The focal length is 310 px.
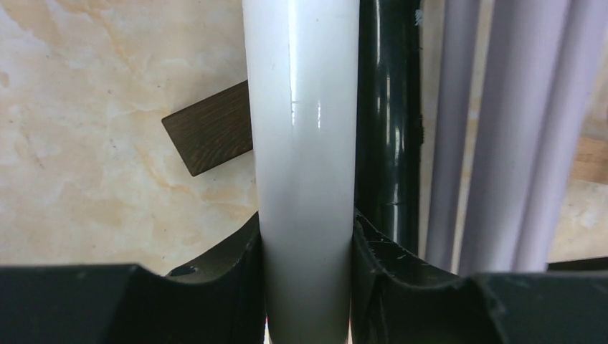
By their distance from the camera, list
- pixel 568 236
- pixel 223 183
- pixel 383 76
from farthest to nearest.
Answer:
pixel 568 236 > pixel 223 183 > pixel 383 76

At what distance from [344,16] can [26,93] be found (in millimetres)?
150

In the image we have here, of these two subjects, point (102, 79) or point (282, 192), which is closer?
point (282, 192)

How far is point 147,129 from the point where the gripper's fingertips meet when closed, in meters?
0.09

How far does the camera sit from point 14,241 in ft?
0.49

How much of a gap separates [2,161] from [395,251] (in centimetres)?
17.8

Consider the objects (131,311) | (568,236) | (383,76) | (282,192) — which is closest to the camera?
(131,311)

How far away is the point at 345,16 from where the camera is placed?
8.2 cm

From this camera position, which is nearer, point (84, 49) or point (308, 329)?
point (308, 329)

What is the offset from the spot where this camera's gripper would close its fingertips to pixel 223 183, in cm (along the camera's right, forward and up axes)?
(-4.5, 1.2, 1.3)

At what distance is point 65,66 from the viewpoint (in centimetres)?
14.0

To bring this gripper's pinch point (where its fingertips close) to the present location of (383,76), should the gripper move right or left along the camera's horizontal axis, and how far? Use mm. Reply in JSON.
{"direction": "right", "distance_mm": 33}

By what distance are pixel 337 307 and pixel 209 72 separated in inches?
4.72

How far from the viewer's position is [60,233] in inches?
5.98

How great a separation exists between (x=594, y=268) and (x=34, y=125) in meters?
0.34

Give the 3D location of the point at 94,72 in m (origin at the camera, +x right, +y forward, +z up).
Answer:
(-0.100, 0.142, 0.046)

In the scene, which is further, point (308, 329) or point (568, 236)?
point (568, 236)

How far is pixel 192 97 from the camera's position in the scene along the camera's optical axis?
0.15 meters

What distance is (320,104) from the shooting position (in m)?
0.09

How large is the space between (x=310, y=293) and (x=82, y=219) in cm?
12.6

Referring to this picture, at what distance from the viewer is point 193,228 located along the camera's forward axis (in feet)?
0.53

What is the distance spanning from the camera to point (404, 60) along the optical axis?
0.13 meters

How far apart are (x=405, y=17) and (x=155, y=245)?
0.16m

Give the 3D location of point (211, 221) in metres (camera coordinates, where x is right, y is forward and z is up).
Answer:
(-0.052, 0.163, -0.026)

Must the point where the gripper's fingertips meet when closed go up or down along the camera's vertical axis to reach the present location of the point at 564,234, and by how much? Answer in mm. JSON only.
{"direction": "down", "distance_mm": 22}

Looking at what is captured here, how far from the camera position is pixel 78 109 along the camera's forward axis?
0.472ft

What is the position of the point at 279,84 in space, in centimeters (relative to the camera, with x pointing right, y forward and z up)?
(-0.8, 8.4, 2.4)
